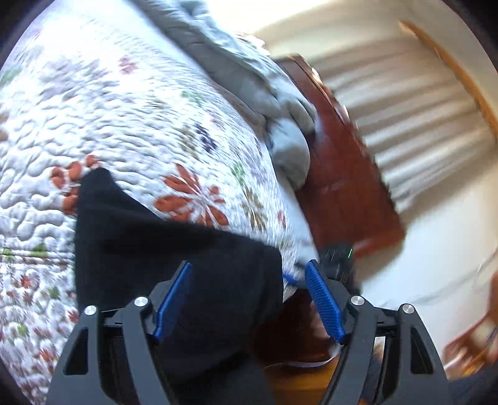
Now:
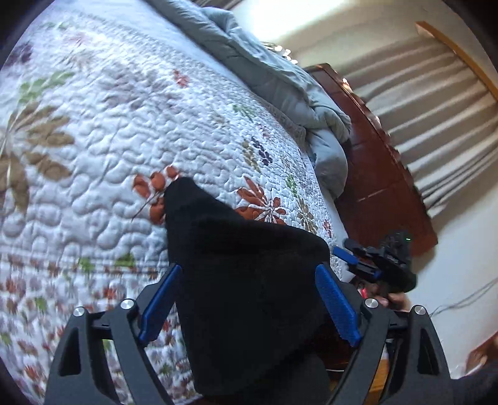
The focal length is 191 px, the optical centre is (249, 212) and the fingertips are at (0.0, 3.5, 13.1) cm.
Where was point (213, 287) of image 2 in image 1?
[114, 280]
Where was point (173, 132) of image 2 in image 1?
[100, 120]
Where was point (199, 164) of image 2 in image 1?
[122, 152]
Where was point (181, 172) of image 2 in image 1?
[101, 160]
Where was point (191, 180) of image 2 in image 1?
[107, 170]
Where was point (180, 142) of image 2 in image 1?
[105, 129]
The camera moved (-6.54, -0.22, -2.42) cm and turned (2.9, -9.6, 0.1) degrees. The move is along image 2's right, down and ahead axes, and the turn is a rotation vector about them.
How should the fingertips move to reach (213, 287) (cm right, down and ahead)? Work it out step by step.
Same point in image 1: (114, 280)
Lens distortion: too large to triangulate
Depth by eye ~ 17.9 cm
Right of the camera ~ -3.5 cm
Down from the camera ~ 7.5 cm
From the fingertips = (right, down, depth) - fingertips = (-3.5, 7.5, 17.9) - (0.0, 3.5, 13.1) = (-3.5, 4.0, 4.8) cm
Between the fingers? no
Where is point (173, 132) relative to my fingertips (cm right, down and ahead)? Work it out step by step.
Same point in image 1: (100, 120)
Lens distortion: too large to triangulate
Depth by eye ~ 24.9 cm
Right of the camera ~ -11.2 cm
Down from the camera ~ -11.8 cm
From the fingertips = (right, down, depth) - fingertips = (-11.2, -11.8, 24.9) - (0.0, 3.5, 13.1) = (-11.2, -15.3, 11.8) cm
Between the fingers? no
